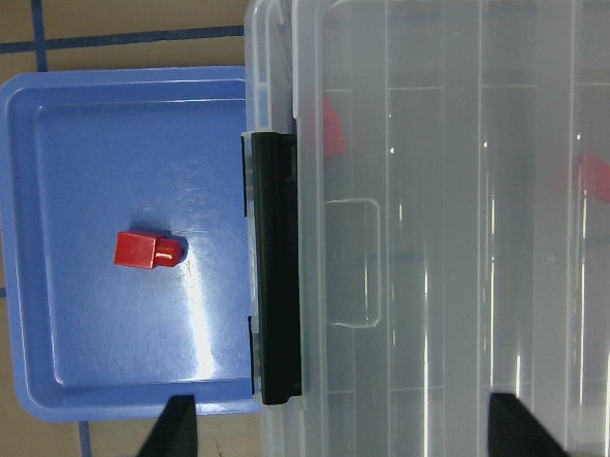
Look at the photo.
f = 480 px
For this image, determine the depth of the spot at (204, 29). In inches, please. Roughly 18.3in
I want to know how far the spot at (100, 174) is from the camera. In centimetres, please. Roughly 47.2cm
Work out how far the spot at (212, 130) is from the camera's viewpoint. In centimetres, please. Roughly 47.1cm
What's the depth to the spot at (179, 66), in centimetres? Roughly 46.8cm
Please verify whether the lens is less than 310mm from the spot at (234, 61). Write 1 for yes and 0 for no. 0
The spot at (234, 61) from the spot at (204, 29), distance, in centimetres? Roughly 4.2cm
